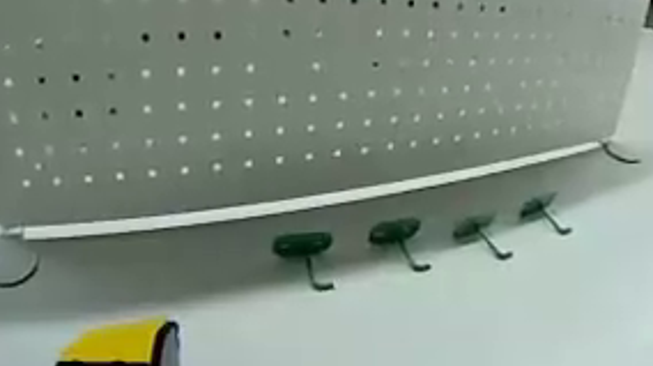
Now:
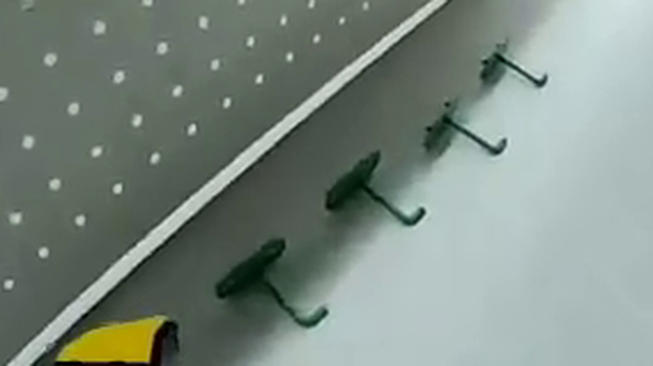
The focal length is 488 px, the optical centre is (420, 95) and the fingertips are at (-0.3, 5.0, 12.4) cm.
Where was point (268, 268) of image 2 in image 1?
[313, 252]
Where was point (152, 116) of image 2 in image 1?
[258, 137]
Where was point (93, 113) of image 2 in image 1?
[223, 113]
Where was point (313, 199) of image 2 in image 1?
[360, 231]
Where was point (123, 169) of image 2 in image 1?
[225, 157]
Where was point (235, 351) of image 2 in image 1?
[265, 283]
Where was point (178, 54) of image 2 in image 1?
[291, 108]
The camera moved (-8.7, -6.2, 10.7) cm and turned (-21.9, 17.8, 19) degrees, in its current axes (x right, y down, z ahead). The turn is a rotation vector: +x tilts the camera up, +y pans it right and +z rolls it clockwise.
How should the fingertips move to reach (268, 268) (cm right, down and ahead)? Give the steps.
Match in image 1: (313, 252)
Lens distortion: large, but it has little effect on this depth
With the camera's turn undone = (313, 252) rotated by (21.9, -17.8, -19) degrees = (182, 122)
Shift in y = 122 - 268 = -146 px
Pixels from centre = 122 - 95 = 27 px
Depth = (focal length * move down - pixels from centre * move ahead) / shift = (488 * (-6.2) - 27 * 10.7) / (-146) = (-3025.6 - 288.9) / (-146) = -3314.5 / (-146) = 22.7 cm
Right of the camera: about -7.7 cm
Down from the camera: about 8.7 cm
From the fingertips = (right, down, depth) - fingertips = (-7.7, 8.7, 22.7) - (-0.3, 5.0, 12.4) = (-7.4, 3.7, 10.3) cm
If I closed now, would that point be between the fingertips? no
